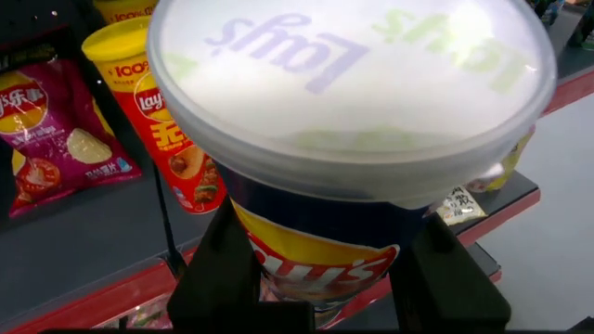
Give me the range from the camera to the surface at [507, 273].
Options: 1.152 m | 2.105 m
1.152 m
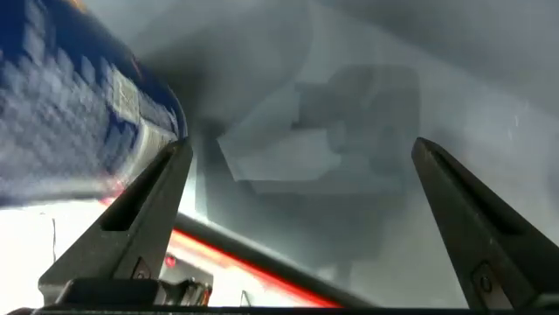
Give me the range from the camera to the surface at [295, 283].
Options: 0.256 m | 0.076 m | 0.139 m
0.139 m
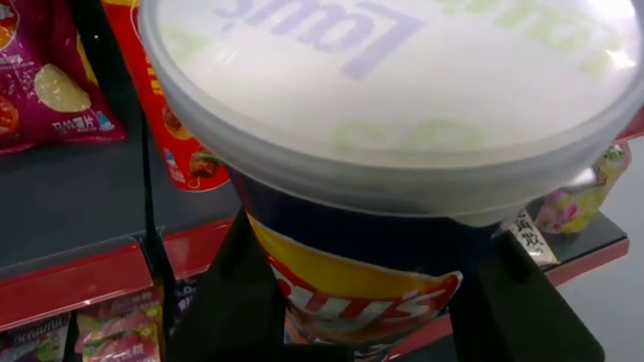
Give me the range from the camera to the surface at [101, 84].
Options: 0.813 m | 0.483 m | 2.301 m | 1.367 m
0.483 m
